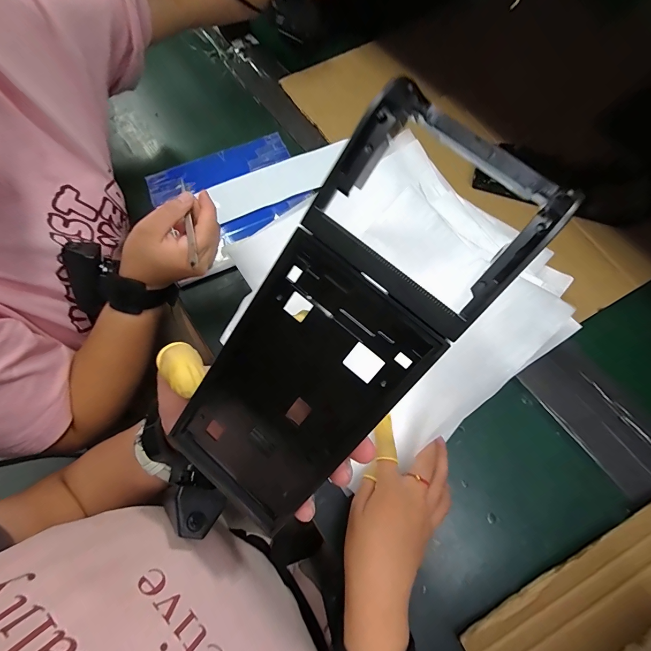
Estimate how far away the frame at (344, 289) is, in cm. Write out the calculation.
Endpoints: (488, 142), (214, 486)
Physical size ≈ 18.8 cm
Size in pixels = √((488 − 214)² + (486 − 142)²) = 440 px
Focal length ≈ 330 px
Distance = focal length × physical size / size in pixels = 330 × 18.8 / 440 = 14.1 cm
